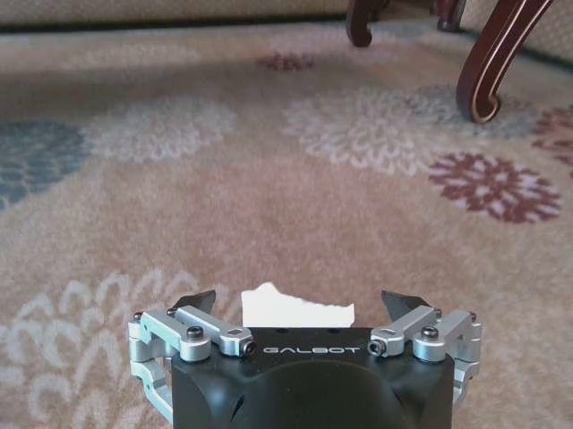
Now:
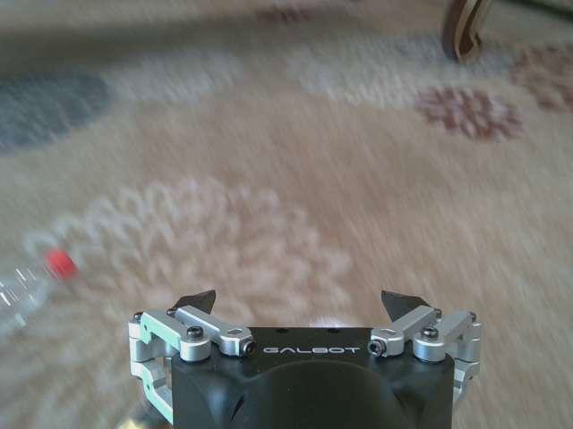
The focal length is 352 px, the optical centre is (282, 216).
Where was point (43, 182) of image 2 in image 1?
out of view
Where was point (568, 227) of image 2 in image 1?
out of view
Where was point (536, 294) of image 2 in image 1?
out of view
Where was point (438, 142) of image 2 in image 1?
[460, 226]
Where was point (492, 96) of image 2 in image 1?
[519, 165]
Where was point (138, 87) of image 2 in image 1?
[117, 142]
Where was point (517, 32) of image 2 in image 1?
[536, 90]
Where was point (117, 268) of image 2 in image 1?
[30, 414]
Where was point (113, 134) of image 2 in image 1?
[75, 202]
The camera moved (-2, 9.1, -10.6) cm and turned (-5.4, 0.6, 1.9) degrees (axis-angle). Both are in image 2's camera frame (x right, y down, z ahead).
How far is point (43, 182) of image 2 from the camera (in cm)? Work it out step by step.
Same point in image 1: out of view, so can't triangulate
Depth by eye ≈ 55.5 cm
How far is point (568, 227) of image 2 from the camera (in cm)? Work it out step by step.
Same point in image 1: out of view, so can't triangulate
Depth by eye ≈ 47.4 cm
